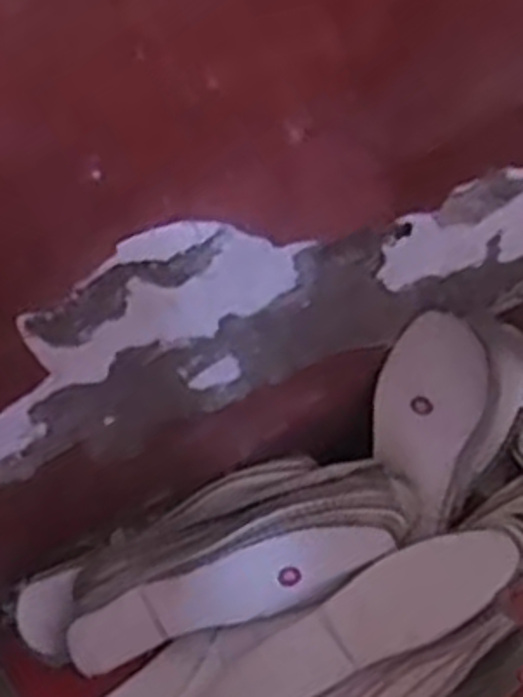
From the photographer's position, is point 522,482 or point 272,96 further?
point 522,482

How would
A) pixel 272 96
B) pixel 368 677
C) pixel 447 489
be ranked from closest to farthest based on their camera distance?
pixel 272 96 → pixel 368 677 → pixel 447 489

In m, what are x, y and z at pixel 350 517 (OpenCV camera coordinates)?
(0.058, 0.111, 0.692)

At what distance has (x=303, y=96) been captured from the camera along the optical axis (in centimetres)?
49.6

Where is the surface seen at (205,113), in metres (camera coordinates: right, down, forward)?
(-0.024, -0.098, 0.479)

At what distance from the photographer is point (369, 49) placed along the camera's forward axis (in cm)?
49.2

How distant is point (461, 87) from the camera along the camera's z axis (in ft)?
1.75

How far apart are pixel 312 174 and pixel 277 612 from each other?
317 millimetres

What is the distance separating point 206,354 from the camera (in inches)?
24.23

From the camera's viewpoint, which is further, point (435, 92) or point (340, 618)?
point (340, 618)

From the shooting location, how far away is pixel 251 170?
510mm

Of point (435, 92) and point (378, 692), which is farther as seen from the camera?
point (378, 692)

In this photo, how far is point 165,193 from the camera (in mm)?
497

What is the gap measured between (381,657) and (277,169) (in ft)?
1.06

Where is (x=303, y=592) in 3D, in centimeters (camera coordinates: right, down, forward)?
(2.9, 16.3, 70.4)

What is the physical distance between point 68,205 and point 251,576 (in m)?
0.31

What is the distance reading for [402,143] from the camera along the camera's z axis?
544mm

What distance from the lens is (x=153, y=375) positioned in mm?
614

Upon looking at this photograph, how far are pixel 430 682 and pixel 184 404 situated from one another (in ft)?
0.80

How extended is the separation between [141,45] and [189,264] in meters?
0.13

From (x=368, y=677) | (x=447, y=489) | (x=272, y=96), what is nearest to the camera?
(x=272, y=96)

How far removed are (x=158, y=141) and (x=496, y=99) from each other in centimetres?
17.9

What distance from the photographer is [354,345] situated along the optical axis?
678mm
